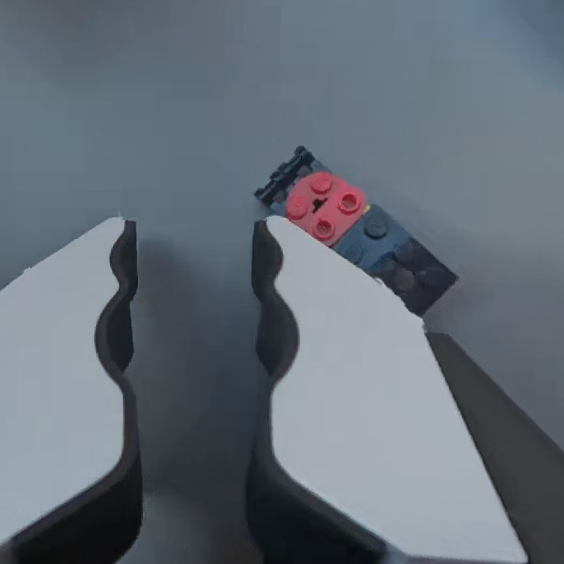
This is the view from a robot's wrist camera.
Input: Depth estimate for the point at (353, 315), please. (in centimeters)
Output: 10.0
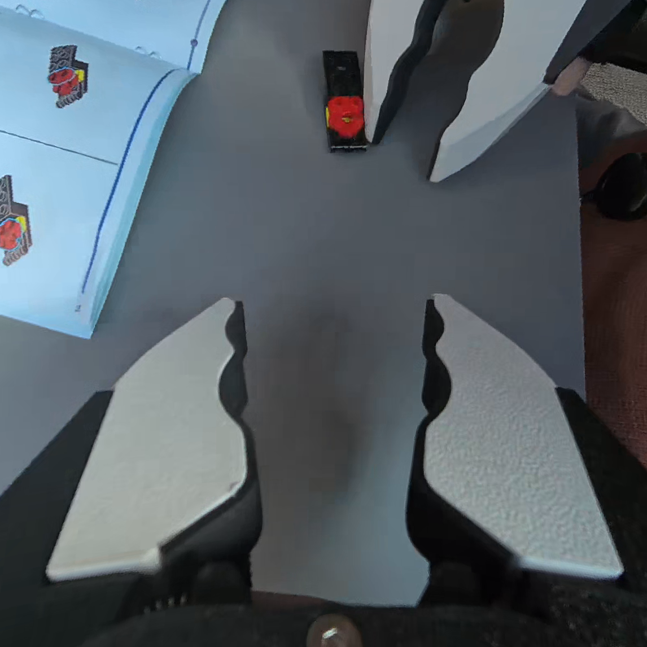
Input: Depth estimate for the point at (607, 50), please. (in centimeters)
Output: 34.8
